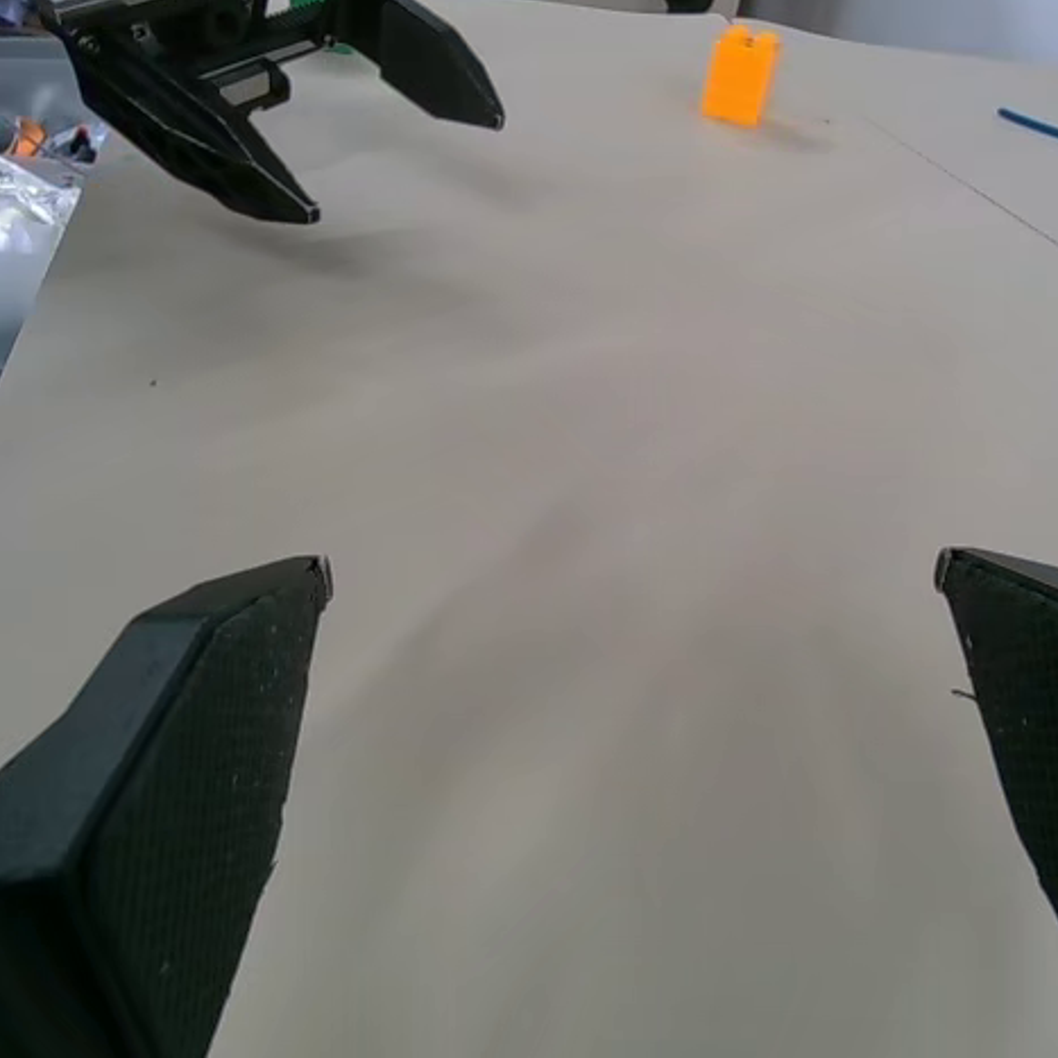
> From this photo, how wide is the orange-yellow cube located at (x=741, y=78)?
Approx. 3.5 cm
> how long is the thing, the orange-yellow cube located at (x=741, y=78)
Approx. 4.9 cm
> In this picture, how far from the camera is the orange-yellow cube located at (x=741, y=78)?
Approx. 47.1 cm
